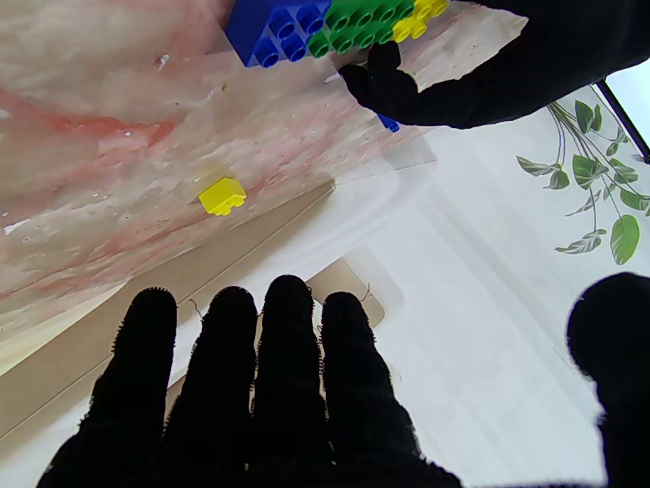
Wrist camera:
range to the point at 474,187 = 0.797 m
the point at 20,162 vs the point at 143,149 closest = the point at 20,162
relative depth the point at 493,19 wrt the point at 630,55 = 0.128 m
